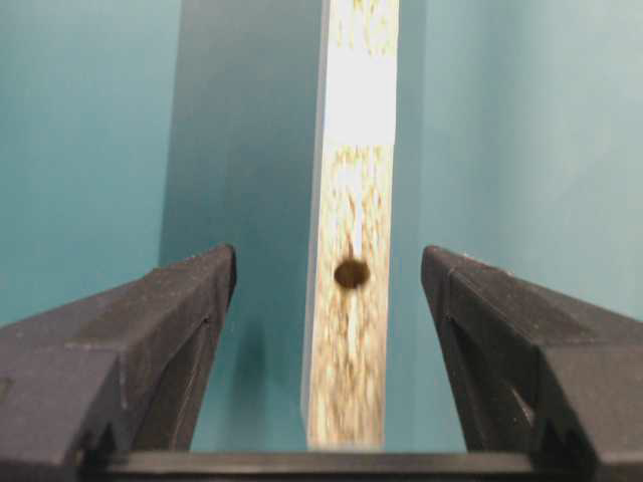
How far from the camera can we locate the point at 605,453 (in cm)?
6.5

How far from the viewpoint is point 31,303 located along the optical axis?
0.172 metres

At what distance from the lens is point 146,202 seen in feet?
0.581

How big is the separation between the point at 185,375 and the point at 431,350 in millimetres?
78

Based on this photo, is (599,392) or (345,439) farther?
(345,439)

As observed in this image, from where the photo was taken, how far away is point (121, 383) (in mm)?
80

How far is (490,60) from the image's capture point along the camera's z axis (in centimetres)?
18.8

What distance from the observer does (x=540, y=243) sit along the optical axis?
182 millimetres

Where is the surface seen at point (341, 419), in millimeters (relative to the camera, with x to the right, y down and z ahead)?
(6, 36, 125)

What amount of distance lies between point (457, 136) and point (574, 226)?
0.042 m

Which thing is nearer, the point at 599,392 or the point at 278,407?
the point at 599,392

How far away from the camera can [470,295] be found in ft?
0.370

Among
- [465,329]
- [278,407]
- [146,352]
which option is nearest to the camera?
[146,352]

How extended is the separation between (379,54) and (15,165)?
0.345 ft

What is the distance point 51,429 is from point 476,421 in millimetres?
83

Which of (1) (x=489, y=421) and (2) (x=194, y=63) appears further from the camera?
(2) (x=194, y=63)

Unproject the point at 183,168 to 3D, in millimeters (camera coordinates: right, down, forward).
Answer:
(-36, -19, 179)

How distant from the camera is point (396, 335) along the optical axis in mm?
177

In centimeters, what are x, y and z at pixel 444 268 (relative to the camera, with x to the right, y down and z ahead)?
(2.8, 0.7, 13.3)

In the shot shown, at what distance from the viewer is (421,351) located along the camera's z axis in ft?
0.579

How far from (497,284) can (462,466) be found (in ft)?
0.170

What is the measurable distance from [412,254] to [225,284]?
60 millimetres

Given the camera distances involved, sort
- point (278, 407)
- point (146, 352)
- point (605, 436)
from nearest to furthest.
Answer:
point (605, 436)
point (146, 352)
point (278, 407)
